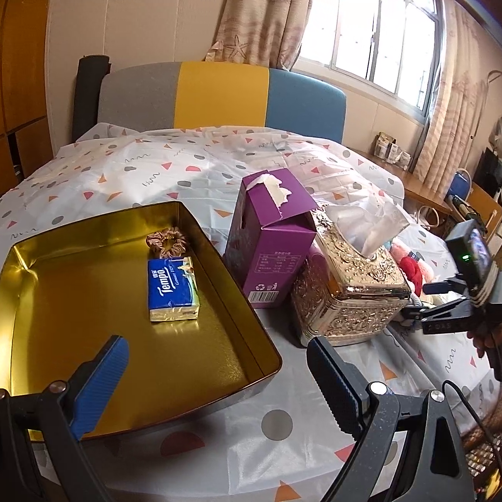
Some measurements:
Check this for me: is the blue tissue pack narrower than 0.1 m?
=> Yes.
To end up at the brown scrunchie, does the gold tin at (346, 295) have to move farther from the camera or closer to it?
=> farther
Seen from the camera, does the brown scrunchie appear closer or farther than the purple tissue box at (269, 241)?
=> farther
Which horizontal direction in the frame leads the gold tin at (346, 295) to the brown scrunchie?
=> left
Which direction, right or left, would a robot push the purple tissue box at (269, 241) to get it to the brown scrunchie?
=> left
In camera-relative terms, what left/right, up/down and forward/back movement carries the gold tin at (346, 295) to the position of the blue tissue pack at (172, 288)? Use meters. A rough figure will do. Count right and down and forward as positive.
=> [-0.16, 0.00, 0.06]
